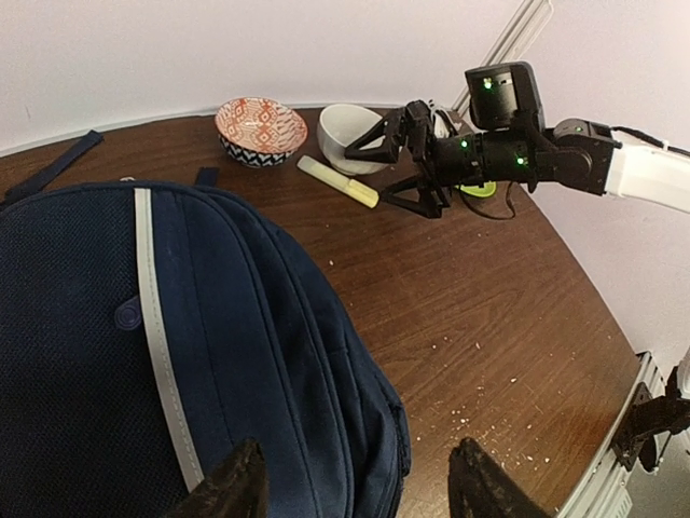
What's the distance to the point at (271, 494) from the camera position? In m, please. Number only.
0.143
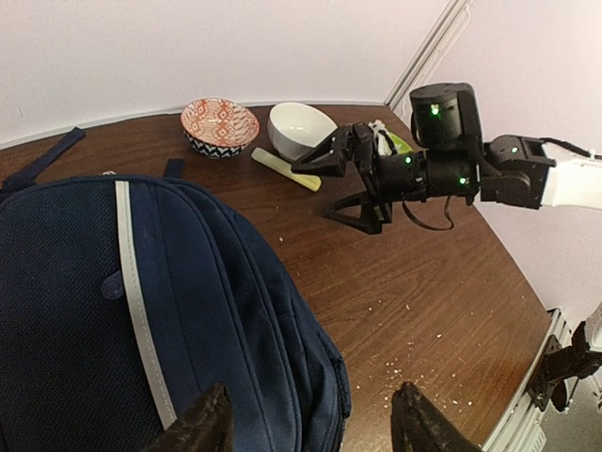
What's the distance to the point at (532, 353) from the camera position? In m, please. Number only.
0.494
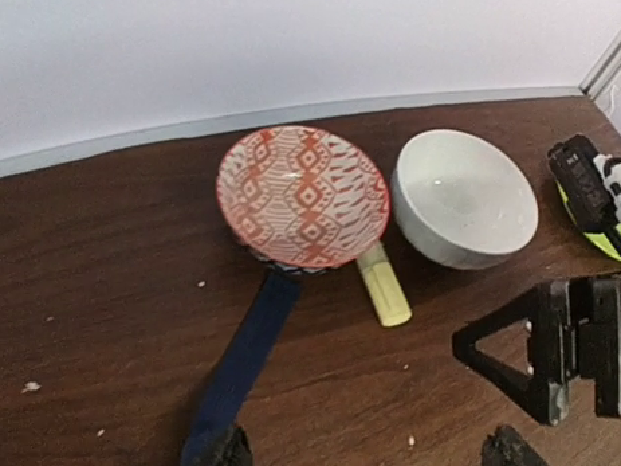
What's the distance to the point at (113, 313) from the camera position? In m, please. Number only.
0.285
